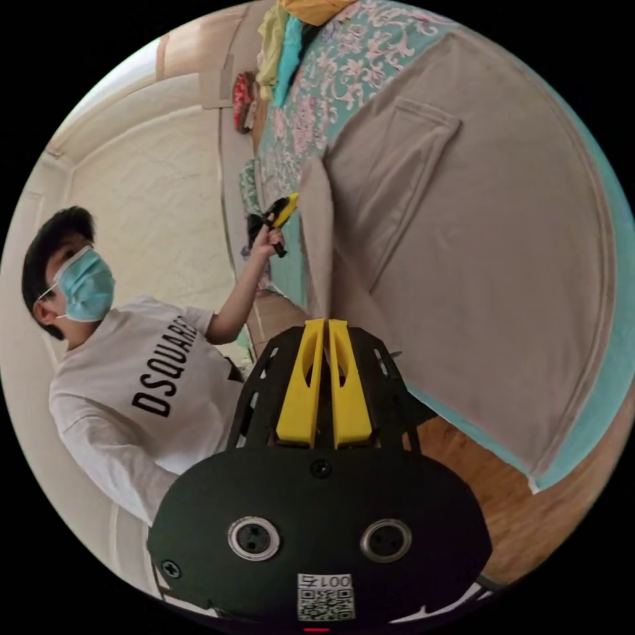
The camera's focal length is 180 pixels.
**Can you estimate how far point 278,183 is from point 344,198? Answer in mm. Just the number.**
650

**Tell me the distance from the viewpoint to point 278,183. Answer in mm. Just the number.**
721

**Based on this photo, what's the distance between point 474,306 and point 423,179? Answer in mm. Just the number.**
143

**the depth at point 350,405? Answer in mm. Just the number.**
69

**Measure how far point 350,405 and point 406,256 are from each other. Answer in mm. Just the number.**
209

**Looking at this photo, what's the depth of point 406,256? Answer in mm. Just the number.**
211

